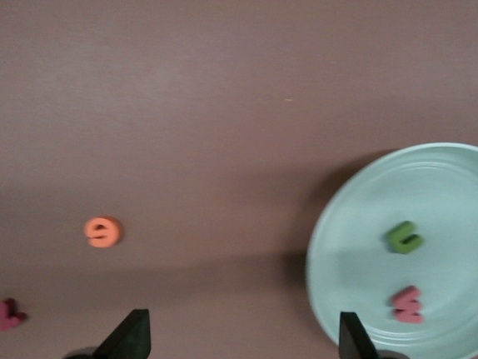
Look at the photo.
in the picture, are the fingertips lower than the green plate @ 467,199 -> yes
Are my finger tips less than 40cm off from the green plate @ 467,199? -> yes
